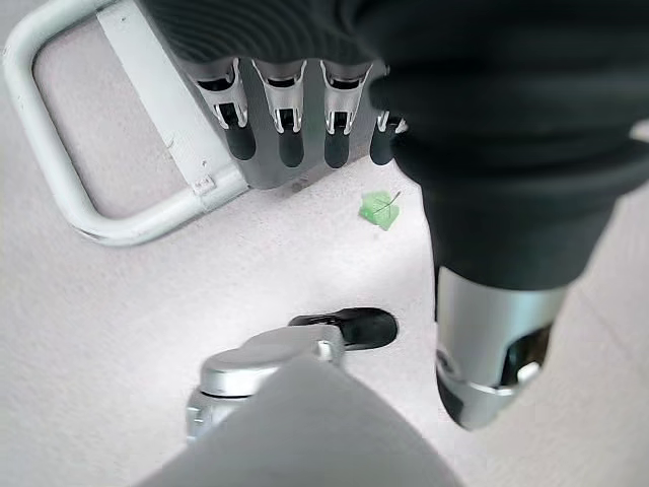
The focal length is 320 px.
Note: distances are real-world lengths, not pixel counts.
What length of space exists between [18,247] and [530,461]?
98.6 cm

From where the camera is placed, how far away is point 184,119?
24.93 inches

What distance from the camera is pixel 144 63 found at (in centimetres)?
65.5

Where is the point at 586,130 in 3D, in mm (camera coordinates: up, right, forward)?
(20, 39, 48)

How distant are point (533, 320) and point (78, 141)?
82.4 cm

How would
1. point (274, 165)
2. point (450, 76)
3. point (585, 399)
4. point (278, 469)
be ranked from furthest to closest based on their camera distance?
point (585, 399) > point (274, 165) > point (278, 469) > point (450, 76)

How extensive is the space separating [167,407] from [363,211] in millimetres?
491

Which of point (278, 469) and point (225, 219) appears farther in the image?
point (225, 219)

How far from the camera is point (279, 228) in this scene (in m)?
0.601

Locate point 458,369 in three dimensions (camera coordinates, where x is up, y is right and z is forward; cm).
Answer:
(-2.8, 3.3, 8.2)

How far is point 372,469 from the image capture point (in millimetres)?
114

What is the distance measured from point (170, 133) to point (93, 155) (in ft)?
0.516

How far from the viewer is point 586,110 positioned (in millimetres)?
46

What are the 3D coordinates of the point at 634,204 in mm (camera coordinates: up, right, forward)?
(108, 571, 598)

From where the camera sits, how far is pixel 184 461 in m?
0.123

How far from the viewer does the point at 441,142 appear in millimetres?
58

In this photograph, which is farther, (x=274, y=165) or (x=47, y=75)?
(x=47, y=75)

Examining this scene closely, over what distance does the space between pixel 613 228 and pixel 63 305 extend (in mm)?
1022

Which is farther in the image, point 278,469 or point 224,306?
point 224,306

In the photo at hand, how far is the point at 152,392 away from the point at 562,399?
0.700 metres

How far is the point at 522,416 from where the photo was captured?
0.533m

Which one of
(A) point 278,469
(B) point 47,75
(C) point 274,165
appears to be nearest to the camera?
(A) point 278,469

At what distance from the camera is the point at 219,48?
0.084 meters
